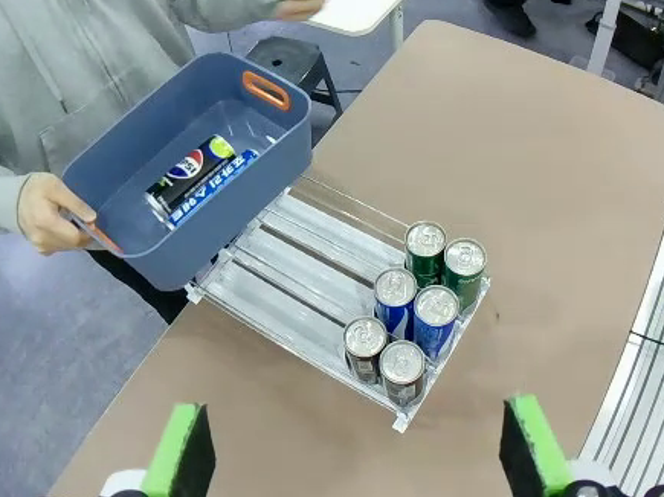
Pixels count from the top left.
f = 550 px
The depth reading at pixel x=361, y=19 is 1137 mm.
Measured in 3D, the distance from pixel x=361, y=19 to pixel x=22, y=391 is 1667 mm.
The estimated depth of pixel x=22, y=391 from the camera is 1721 mm.
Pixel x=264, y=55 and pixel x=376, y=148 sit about 1031 mm from each other.
